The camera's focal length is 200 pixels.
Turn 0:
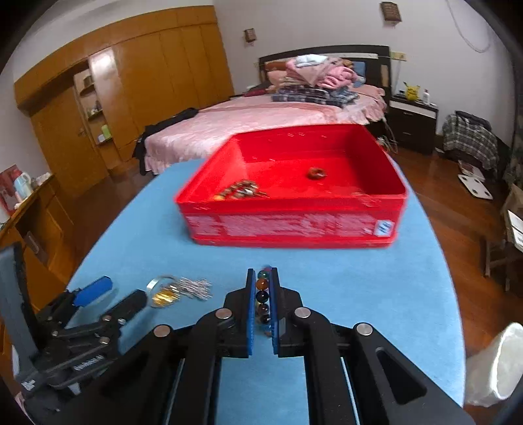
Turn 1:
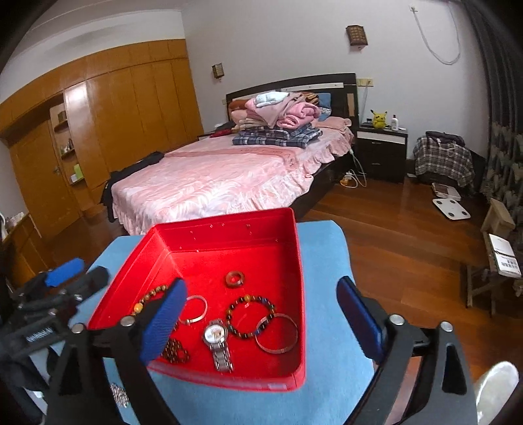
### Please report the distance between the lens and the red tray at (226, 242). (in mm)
331 mm

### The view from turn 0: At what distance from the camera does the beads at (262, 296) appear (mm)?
116 mm

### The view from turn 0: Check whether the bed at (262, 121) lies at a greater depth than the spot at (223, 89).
no

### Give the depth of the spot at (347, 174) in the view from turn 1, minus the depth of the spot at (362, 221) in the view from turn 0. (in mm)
1459 mm

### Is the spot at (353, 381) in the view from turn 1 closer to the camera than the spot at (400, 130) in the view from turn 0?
yes

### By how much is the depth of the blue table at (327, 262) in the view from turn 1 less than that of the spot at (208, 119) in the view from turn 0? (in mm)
979 mm

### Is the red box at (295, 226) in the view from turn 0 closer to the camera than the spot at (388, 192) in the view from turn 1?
yes

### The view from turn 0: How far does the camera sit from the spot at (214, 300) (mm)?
186 mm

